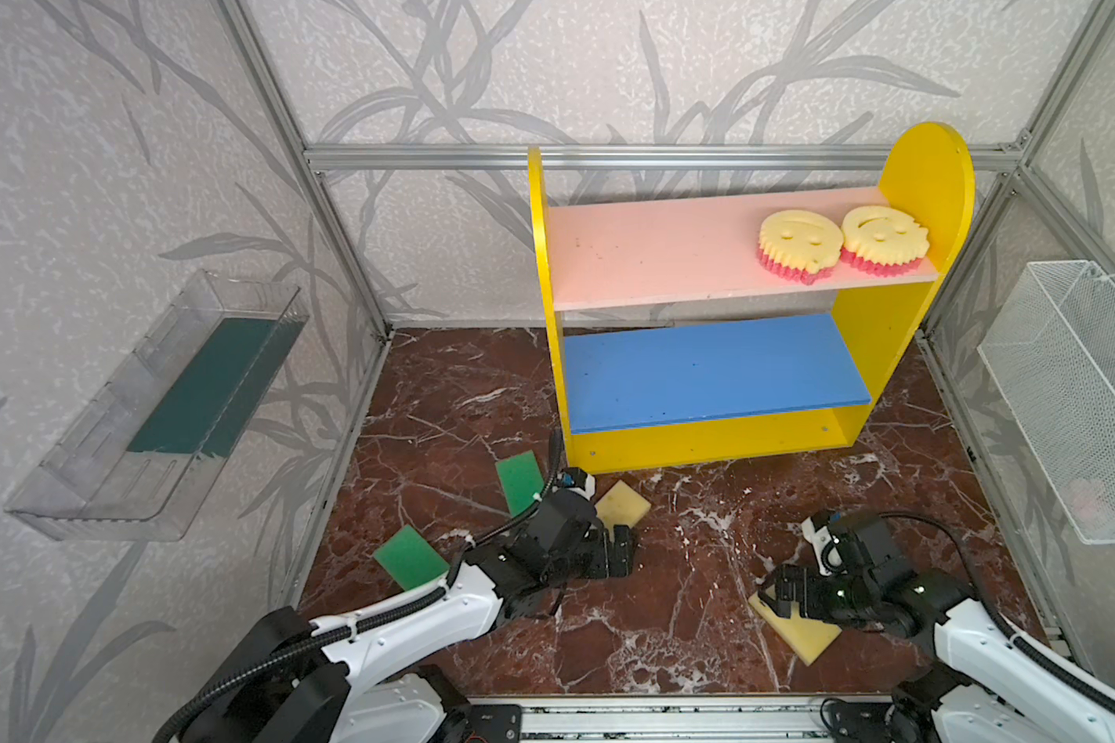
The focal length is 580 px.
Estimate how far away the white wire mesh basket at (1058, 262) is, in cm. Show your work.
True size ~ 9.6 cm
Edge pixels: (1024, 264), (1091, 259)
Size in the image = sqrt((1091 - 1024)**2 + (264 - 259)**2) = 67 px
Depth = focal length * true size / size in the image = 580 * 9.6 / 67 = 83.1 cm
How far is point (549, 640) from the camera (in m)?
0.835
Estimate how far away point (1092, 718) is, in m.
0.460
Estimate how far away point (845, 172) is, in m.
1.018
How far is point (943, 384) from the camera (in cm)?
117.9
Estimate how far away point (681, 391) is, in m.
0.933
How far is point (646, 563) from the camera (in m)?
0.906
